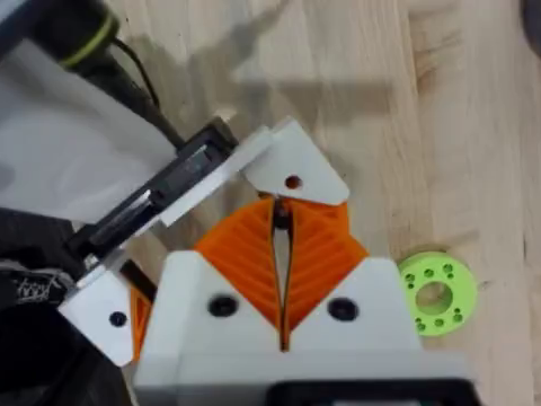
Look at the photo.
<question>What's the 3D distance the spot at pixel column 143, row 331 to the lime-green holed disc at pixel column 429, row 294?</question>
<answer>about 12.0 inches</answer>
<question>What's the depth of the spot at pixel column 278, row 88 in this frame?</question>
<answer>about 15.0 inches</answer>
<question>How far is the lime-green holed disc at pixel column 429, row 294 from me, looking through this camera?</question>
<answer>about 16.9 inches</answer>
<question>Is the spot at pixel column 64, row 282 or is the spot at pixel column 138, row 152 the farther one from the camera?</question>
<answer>the spot at pixel column 64, row 282</answer>
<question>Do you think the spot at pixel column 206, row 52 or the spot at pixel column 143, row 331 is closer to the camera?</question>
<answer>the spot at pixel column 143, row 331</answer>
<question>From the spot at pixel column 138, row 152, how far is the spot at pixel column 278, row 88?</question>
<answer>about 8.9 inches</answer>
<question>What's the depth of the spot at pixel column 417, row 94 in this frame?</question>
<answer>about 15.0 inches</answer>
